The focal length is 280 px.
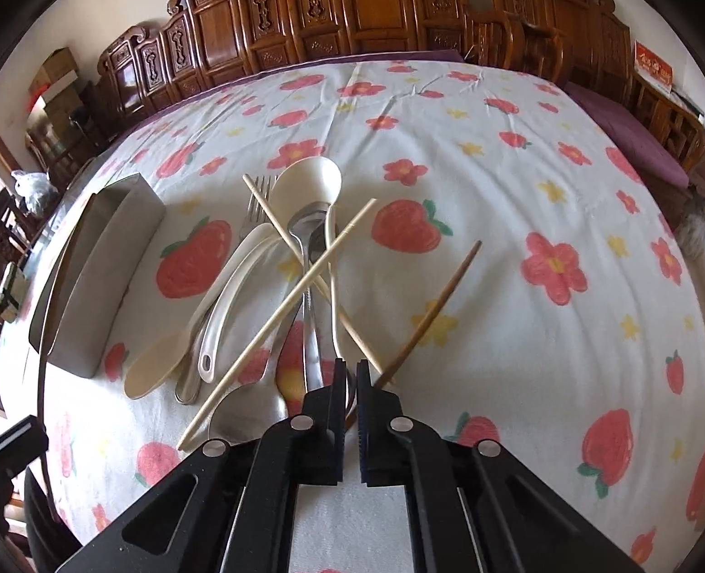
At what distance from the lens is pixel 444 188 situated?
0.20 meters

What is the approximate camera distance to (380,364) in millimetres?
140

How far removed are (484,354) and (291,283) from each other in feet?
0.40

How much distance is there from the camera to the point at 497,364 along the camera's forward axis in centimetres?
13.1

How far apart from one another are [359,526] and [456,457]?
7.9 centimetres

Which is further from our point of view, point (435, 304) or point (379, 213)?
point (379, 213)

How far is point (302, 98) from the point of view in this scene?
33.8 centimetres

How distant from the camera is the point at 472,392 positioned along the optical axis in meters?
0.13

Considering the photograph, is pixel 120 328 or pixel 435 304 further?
pixel 120 328

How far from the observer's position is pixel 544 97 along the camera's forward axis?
0.976ft

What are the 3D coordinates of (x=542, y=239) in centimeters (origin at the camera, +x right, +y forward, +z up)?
(13.5, 16.5, 3.5)

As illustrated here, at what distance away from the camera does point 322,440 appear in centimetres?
7.3

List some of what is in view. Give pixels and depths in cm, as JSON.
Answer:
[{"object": "white fork", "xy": [261, 199], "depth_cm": 19.3}]

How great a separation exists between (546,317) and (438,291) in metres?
0.07

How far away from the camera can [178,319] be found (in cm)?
17.5

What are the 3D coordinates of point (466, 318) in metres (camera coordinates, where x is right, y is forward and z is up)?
(0.064, 0.147, -0.017)

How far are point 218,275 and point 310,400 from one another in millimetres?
137

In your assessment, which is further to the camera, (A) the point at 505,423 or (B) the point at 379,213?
(B) the point at 379,213
